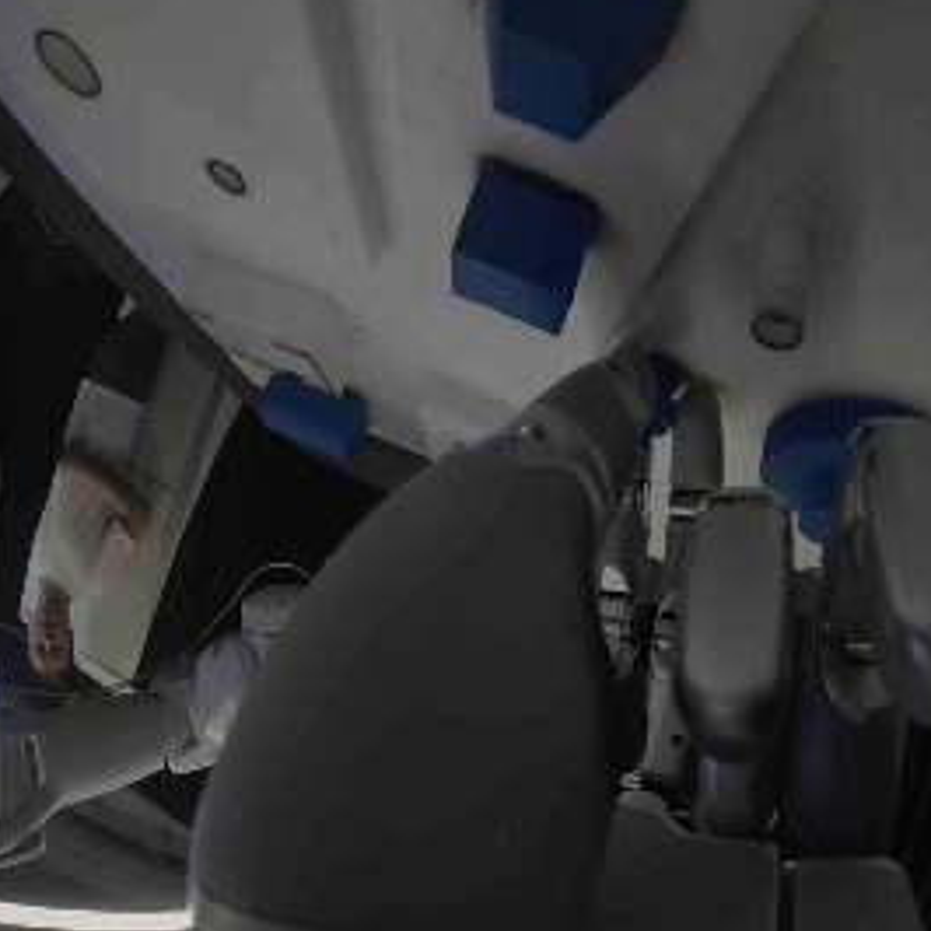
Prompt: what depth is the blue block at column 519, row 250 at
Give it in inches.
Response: Approx. 2.9in

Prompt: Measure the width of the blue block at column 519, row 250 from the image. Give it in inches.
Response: Approx. 0.8in

